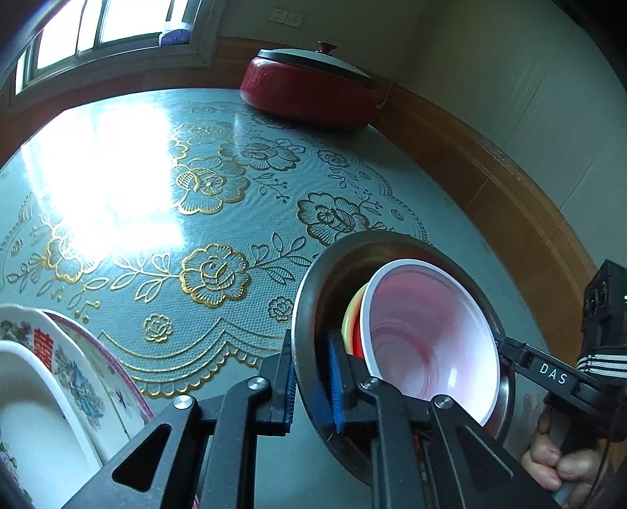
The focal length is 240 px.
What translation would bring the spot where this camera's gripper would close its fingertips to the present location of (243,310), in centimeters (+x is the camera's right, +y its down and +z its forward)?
(-5.0, -0.7, 4.3)

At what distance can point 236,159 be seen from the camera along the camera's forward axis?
293mm

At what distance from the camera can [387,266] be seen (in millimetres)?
142

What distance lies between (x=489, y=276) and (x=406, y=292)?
0.291m

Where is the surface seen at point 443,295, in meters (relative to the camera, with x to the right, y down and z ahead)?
(0.099, 0.017, 0.162)

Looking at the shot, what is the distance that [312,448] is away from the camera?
5.03 inches

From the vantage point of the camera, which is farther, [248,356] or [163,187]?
[163,187]

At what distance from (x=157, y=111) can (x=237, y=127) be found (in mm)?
214

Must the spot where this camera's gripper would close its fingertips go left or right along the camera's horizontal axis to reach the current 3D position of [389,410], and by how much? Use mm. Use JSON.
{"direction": "right", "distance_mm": 25}

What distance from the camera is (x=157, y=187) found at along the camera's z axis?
8.64 inches

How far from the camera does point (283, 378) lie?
0.086 metres

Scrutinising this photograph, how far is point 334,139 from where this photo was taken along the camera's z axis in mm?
450

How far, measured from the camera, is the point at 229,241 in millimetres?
207

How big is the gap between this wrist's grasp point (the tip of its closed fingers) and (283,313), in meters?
0.056

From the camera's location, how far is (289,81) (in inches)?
14.53

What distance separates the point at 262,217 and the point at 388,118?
153.4 centimetres

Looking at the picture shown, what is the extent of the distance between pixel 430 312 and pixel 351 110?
477 millimetres

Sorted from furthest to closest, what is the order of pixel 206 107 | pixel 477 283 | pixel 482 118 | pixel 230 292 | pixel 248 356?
1. pixel 482 118
2. pixel 206 107
3. pixel 477 283
4. pixel 230 292
5. pixel 248 356

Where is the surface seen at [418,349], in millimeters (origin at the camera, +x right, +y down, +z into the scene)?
(86, 61, 174)

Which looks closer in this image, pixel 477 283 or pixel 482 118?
pixel 477 283

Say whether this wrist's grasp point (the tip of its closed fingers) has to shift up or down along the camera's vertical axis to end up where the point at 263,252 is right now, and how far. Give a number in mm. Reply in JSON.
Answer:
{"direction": "up", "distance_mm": 53}

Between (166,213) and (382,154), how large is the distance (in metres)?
0.472

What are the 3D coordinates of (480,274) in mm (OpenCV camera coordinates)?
(275, 2, 323)

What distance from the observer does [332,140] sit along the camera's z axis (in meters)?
0.444

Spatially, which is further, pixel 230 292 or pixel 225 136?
pixel 225 136

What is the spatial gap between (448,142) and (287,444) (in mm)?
1404

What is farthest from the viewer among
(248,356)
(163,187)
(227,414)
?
(163,187)
